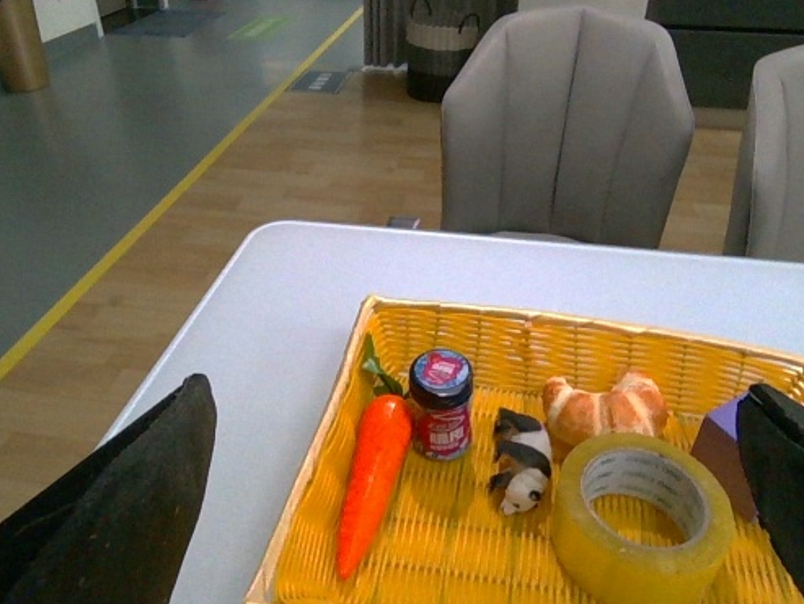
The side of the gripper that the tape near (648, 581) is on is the right.
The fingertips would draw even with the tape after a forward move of 16.2 cm.
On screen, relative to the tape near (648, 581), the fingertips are higher.
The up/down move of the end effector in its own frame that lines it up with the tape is 28.8 cm down.
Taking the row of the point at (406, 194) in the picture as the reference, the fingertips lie below it.
